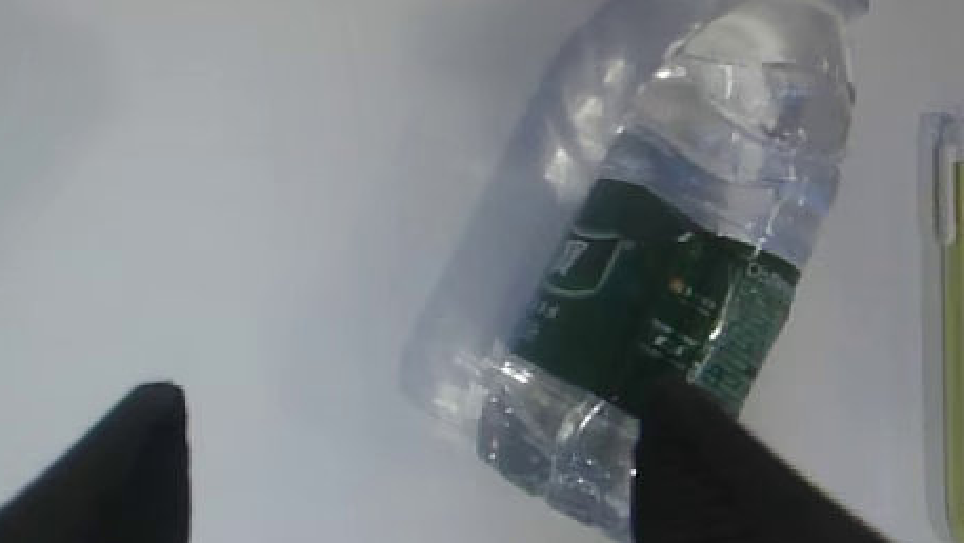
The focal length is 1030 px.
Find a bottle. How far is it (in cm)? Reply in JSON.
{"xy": [678, 259], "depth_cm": 25.7}
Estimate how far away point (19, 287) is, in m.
0.302
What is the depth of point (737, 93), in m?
0.269
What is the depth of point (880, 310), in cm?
31.8
